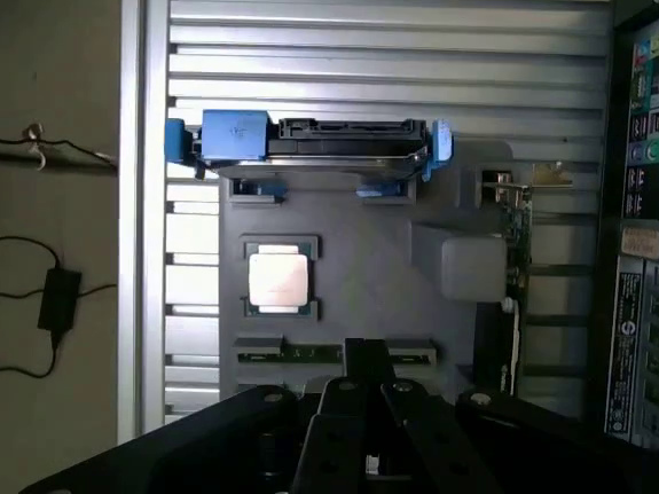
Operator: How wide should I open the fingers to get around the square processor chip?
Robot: My estimate is 4.3 cm.
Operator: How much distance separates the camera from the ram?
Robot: About 33.4 cm from the camera.
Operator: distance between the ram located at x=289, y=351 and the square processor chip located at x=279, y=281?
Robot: Roughly 5.5 cm.
